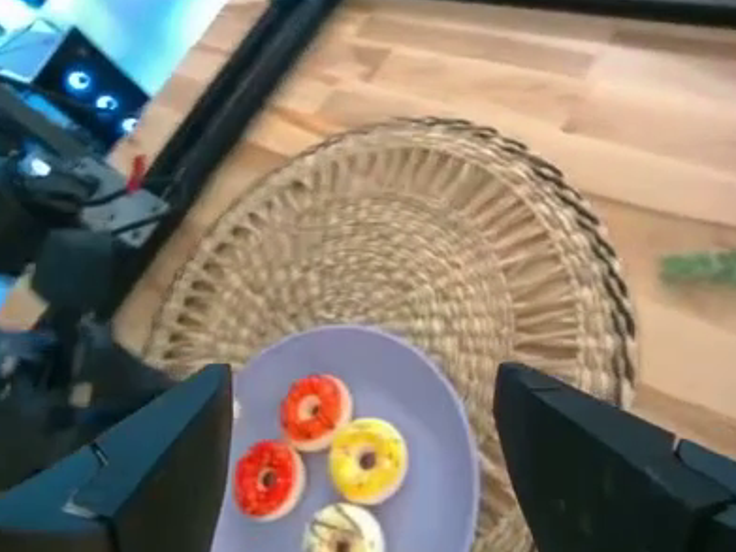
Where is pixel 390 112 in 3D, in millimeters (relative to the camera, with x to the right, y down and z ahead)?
(17, -134, 508)

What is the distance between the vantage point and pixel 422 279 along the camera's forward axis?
0.418m

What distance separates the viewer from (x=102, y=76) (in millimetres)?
1981

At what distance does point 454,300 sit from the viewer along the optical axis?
400mm

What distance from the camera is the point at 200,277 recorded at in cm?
52.0

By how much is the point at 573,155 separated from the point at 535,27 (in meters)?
0.129

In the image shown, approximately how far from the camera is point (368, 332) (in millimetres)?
384

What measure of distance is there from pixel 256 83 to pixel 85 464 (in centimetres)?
56.5

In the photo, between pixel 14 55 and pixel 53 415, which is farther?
pixel 14 55

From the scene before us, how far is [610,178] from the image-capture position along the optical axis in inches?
15.51

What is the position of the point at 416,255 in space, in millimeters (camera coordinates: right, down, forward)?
(33, -14, 429)

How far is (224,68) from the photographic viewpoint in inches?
24.26

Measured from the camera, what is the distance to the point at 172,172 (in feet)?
1.920

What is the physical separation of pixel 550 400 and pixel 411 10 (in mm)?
531

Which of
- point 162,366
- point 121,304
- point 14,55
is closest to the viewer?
point 162,366

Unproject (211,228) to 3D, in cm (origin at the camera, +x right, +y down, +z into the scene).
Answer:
(-14.1, -4.2, 54.2)

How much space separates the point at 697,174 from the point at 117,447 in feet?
1.252

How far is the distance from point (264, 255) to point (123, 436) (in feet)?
1.401

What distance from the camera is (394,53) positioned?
0.540 meters

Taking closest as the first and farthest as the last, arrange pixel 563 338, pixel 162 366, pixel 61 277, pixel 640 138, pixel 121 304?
pixel 61 277 → pixel 563 338 → pixel 640 138 → pixel 162 366 → pixel 121 304

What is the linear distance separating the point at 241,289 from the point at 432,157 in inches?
7.13

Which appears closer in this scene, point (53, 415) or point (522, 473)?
point (522, 473)

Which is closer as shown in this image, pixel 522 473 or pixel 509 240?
pixel 522 473
